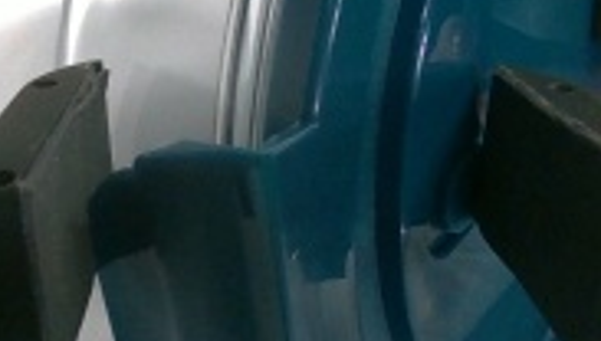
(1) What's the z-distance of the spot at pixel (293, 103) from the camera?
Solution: 3.4in
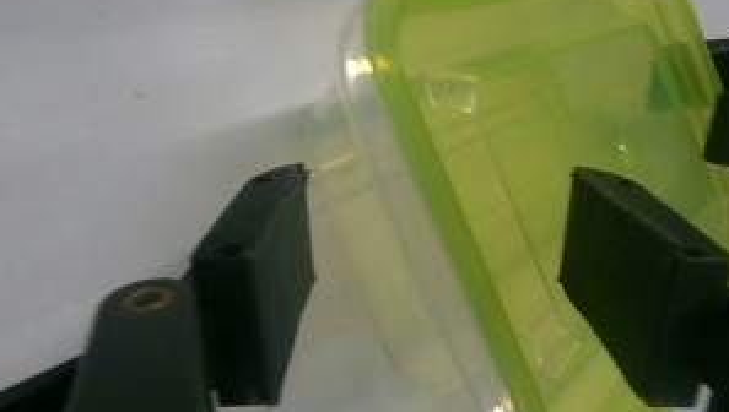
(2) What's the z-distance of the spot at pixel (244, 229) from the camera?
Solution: 3.2in
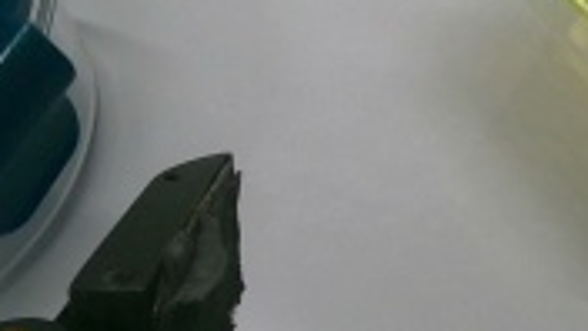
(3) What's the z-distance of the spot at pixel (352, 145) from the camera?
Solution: 8.3in
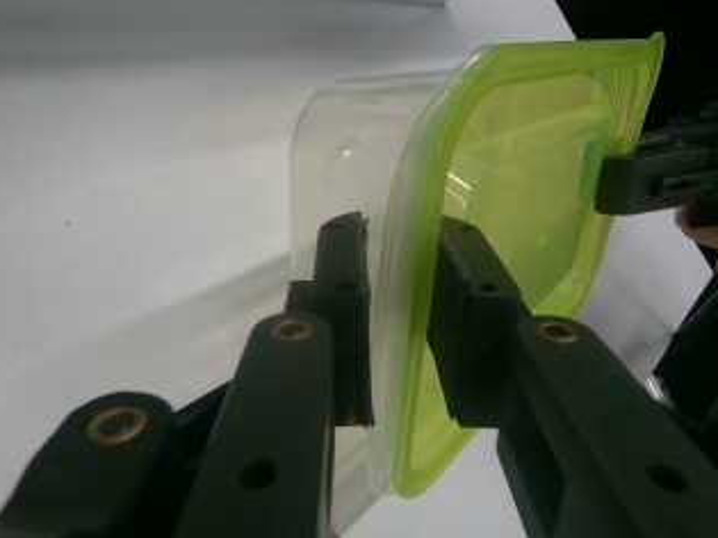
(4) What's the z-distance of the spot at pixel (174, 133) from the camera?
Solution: 7.5in
